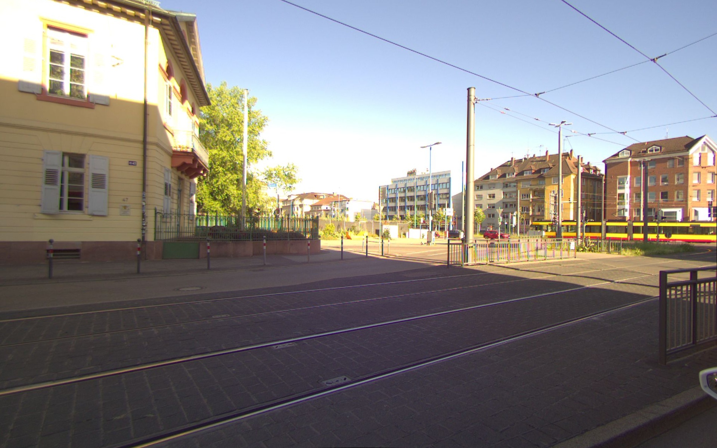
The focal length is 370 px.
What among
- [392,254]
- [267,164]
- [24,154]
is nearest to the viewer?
[24,154]

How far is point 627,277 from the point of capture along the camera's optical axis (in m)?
10.5

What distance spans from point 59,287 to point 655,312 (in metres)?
11.8

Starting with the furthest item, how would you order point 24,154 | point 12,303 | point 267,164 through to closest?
point 267,164
point 24,154
point 12,303

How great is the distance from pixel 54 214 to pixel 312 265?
8.82 metres

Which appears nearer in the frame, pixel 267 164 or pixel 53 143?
pixel 53 143

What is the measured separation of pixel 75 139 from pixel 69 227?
294 centimetres

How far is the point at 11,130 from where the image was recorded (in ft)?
38.8

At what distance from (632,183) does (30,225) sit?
95982mm

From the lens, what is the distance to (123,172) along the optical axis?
1348 cm

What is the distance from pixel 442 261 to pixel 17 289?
38.9 ft

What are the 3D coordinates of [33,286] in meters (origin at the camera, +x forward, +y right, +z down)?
(8.33, -7.42, 1.31)

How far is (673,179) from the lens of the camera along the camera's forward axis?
73275 millimetres

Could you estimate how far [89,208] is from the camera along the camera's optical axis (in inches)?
508

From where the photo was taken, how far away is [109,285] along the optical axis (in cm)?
848

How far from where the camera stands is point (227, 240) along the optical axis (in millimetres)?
15479

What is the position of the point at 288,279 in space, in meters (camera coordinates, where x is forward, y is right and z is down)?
(9.51, -1.87, 1.32)

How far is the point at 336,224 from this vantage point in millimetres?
53327

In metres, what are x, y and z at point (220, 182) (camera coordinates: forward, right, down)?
(54.93, -21.06, -6.33)

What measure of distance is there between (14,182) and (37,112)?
7.56ft

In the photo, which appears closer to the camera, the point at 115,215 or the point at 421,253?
the point at 115,215

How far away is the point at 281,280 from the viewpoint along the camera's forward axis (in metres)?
9.30

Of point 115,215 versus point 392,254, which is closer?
point 115,215
